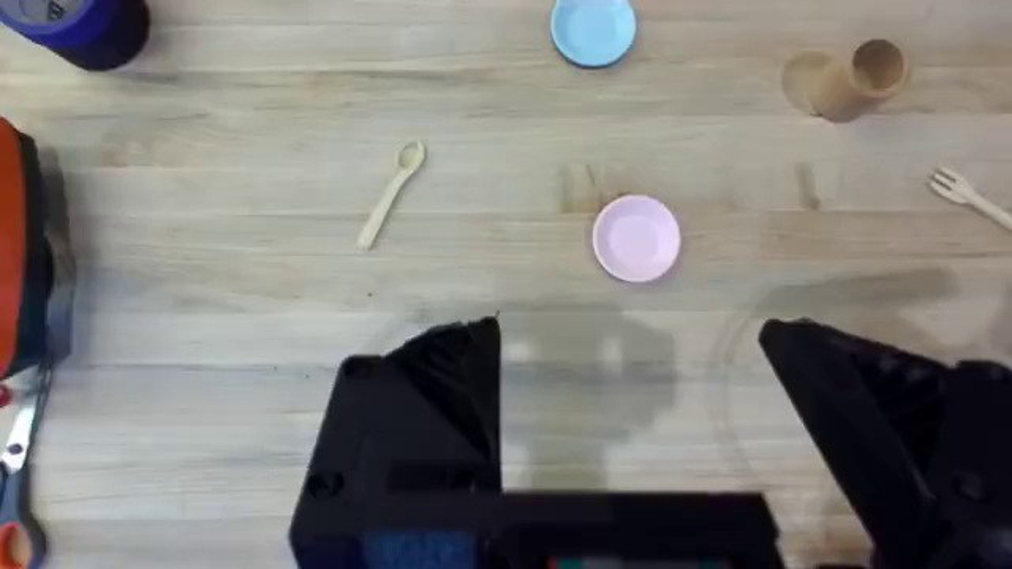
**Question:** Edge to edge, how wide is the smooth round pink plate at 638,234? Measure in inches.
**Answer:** About 3.1 inches across.

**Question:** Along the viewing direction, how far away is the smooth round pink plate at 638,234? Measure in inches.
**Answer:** Approximately 20.7 inches.

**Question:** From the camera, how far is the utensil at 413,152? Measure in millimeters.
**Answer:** Somewhere near 538 millimeters.

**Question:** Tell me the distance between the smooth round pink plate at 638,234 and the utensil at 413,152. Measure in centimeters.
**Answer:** Somewhere around 22.2 centimeters.

